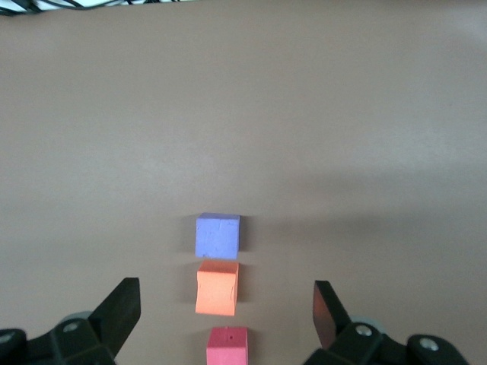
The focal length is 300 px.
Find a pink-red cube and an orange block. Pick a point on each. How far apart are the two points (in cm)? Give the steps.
Pink-red cube: at (227, 346), depth ≈ 44.8 cm
Orange block: at (218, 287), depth ≈ 43.5 cm
Gap in the image plane ≈ 9.6 cm
Depth gap = 44.8 - 43.5 = 1.3 cm
Total distance = √(gap in the image plane² + depth gap²) = √(9.6² + 1.3²) = 9.7 cm
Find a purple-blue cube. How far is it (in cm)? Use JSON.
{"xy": [218, 235], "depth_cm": 43.5}
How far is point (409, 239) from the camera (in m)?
0.483
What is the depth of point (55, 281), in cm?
50.2
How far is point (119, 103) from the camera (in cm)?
48.6
